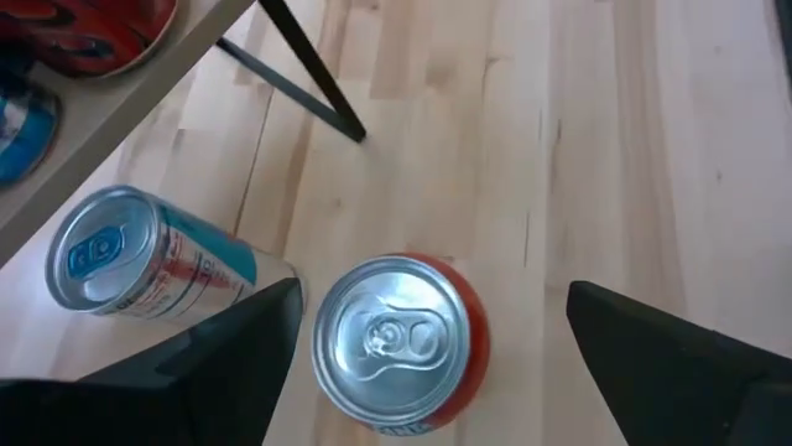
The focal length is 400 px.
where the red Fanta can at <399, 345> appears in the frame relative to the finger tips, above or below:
below
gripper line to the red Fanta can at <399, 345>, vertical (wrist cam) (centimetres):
down 2.3
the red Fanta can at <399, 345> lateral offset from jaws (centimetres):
left 1.0
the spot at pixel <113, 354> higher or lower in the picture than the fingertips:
lower
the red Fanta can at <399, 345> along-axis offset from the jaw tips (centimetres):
1.0
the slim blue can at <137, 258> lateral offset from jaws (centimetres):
left 10.8
